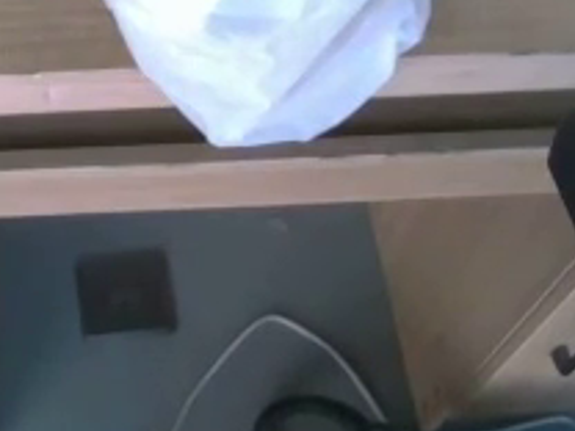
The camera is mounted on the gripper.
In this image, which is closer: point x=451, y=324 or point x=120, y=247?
Point x=451, y=324
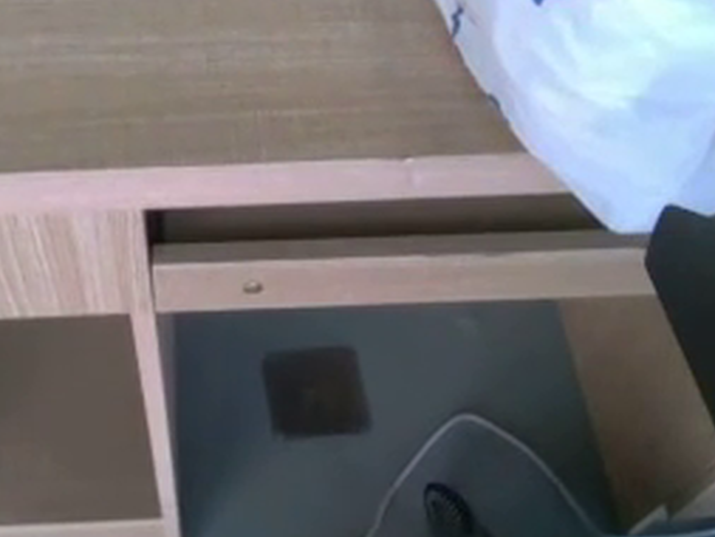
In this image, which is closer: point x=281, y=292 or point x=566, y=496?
Point x=281, y=292
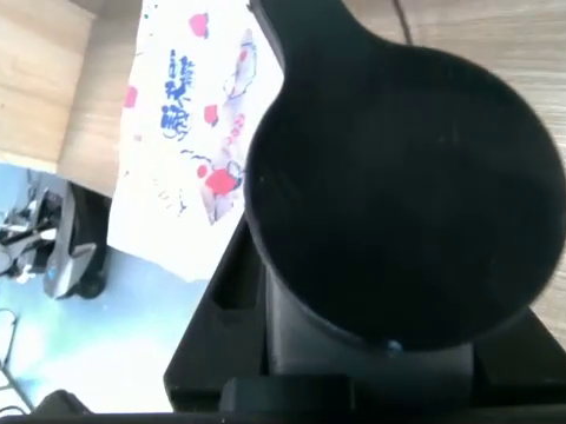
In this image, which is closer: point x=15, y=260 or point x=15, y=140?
Point x=15, y=140
